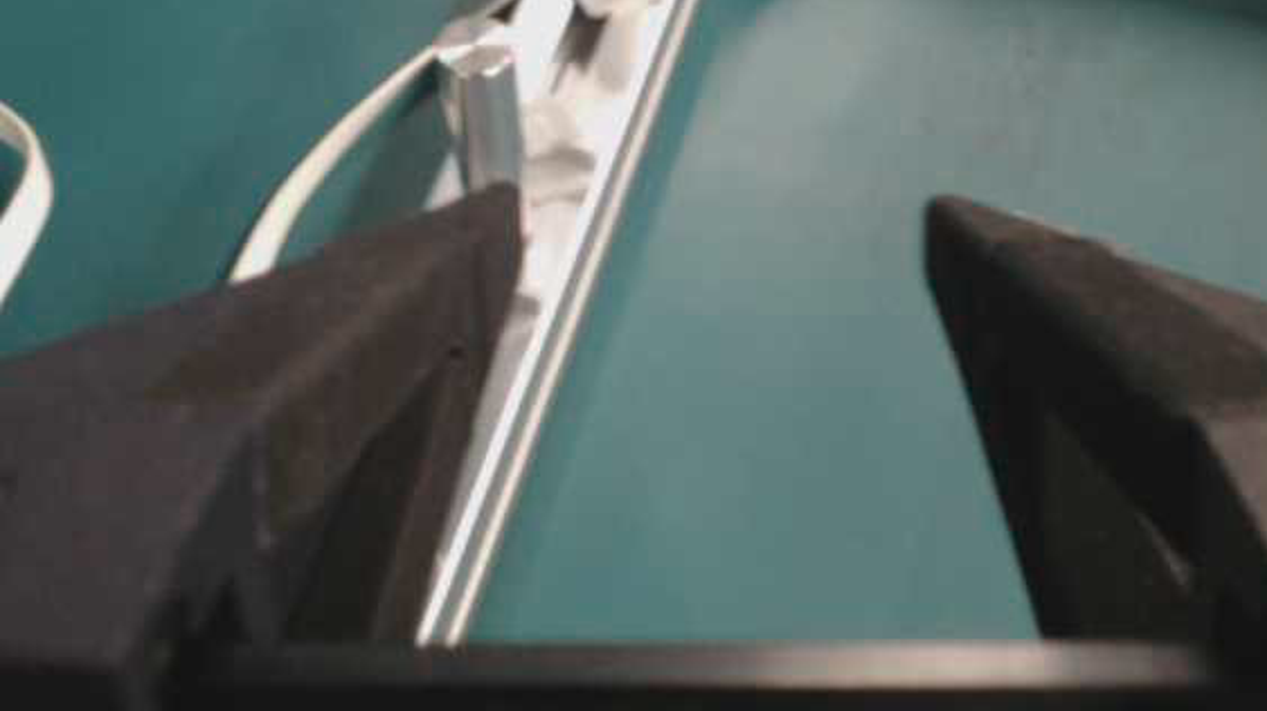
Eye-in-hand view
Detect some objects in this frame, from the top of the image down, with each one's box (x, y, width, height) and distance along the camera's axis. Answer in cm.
1. silver metal peg: [439, 22, 85, 169], 21.7 cm
2. white flat cable: [230, 45, 207, 239], 28.2 cm

